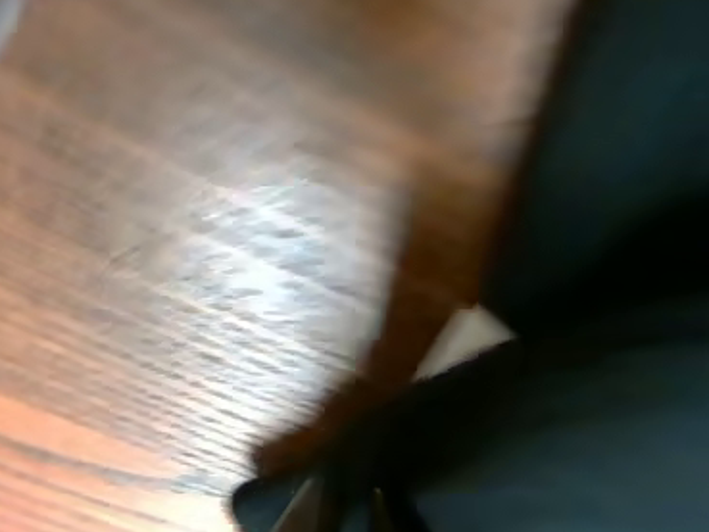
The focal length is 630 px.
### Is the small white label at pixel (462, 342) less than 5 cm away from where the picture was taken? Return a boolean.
False

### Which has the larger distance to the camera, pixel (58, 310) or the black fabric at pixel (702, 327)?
It's pixel (58, 310).

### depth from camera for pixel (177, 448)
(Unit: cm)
I'd estimate 12.3 cm.

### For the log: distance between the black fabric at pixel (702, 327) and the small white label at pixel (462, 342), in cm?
approx 3.3 cm

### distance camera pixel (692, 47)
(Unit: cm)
6.8 cm from the camera.

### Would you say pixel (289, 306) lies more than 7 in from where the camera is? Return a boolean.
False

